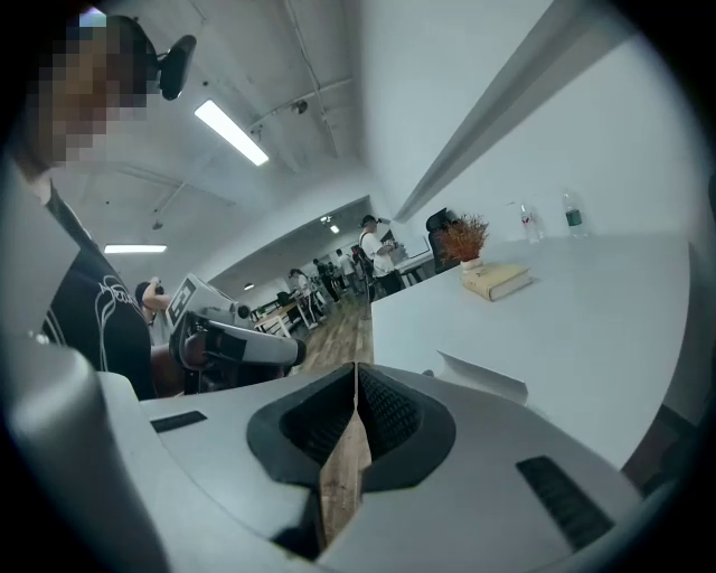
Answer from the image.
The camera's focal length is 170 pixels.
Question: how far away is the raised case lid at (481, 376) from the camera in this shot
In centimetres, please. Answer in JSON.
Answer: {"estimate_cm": 18.7}

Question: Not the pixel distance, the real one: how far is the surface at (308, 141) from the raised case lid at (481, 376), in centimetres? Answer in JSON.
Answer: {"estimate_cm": 337.2}

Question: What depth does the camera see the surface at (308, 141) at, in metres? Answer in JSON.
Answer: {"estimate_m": 2.254}

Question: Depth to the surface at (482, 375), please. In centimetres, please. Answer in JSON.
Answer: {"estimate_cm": 18.4}

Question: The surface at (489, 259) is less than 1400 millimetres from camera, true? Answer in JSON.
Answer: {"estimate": true}

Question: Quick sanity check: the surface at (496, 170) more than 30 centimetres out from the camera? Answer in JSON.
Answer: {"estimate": true}

